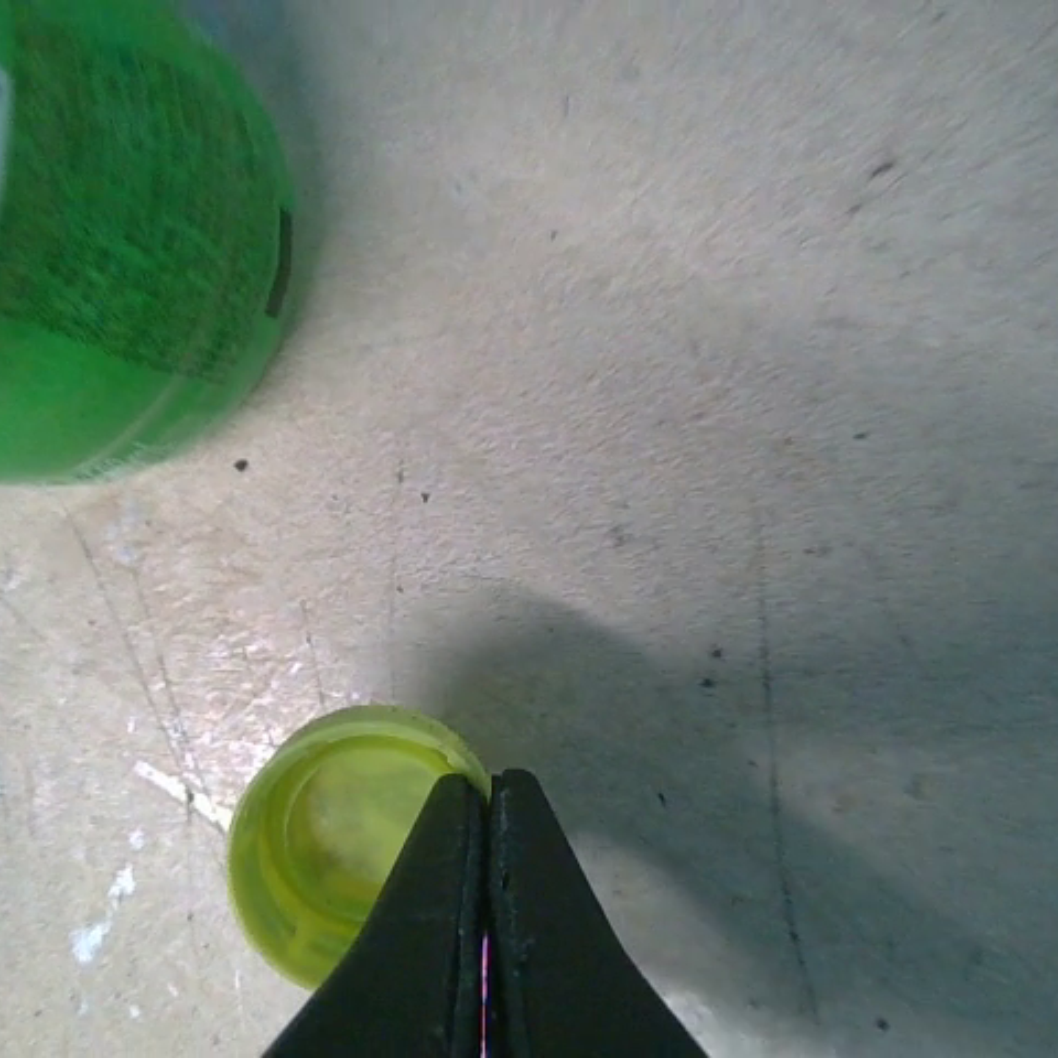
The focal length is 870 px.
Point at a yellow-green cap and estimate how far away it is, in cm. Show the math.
Pixel: (325, 821)
Endpoints: (244, 928), (429, 718)
Size in pixels = sqrt((429 - 244)^2 + (928 - 718)^2) = 280 px
True size ≈ 3.2 cm
Distance = focal length * true size / size in pixels = 870 * 3.2 / 280 = 9.9 cm
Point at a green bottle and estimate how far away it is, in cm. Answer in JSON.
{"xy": [29, 197], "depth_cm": 8.3}
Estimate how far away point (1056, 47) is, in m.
0.09
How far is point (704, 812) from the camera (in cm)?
10.6
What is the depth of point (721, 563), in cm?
10.5
